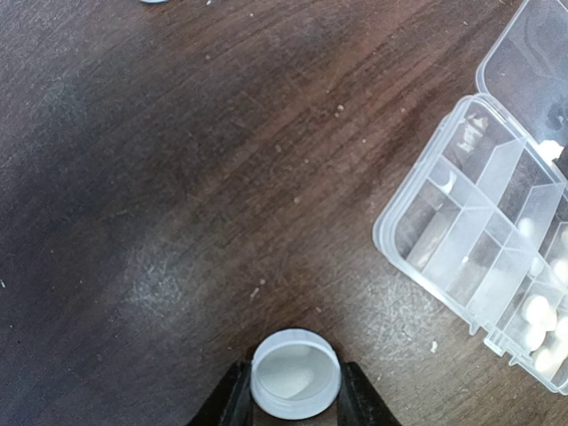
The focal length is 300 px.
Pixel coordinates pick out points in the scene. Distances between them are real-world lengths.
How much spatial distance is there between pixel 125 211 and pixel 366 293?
0.295 ft

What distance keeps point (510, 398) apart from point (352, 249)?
11.0 centimetres

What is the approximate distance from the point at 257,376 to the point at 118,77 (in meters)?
0.122

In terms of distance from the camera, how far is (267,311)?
0.097 metres

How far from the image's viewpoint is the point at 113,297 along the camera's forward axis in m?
0.097

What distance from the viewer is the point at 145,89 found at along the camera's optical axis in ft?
0.316

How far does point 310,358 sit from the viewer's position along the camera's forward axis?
89mm

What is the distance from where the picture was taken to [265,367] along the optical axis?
0.288ft

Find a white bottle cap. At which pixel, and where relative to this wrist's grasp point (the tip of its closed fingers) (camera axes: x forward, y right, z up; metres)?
[295, 374], offset (-0.002, 0.000, 0.002)

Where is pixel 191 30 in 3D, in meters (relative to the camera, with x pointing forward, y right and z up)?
(0.096, -0.039, 0.075)

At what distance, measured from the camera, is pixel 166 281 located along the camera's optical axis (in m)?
0.097

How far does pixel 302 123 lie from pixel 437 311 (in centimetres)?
8.3

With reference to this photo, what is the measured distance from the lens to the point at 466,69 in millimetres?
97

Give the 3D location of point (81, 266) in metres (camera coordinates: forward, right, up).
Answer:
(0.097, -0.083, -0.018)

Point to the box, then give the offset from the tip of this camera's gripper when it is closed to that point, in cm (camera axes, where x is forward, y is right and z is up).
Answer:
(383, 234), offset (-1.2, 2.4, 4.9)

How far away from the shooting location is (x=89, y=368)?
0.097m
